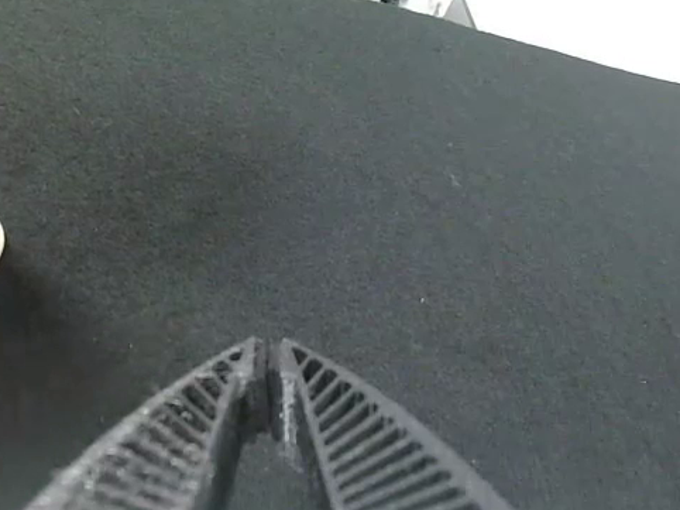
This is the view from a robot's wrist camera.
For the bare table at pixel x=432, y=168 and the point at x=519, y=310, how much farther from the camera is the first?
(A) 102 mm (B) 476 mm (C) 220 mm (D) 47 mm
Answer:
(D)
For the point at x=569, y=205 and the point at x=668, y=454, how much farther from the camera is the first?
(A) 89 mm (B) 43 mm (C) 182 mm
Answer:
(A)
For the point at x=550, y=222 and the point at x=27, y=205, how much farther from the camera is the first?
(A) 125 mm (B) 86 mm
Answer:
(B)
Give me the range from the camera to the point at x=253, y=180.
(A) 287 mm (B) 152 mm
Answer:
(A)
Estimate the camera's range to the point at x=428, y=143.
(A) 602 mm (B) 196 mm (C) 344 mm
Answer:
(C)
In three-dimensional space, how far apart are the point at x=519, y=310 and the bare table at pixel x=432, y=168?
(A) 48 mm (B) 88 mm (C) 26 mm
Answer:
(B)
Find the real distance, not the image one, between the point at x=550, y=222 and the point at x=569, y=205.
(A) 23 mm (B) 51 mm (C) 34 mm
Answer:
(A)
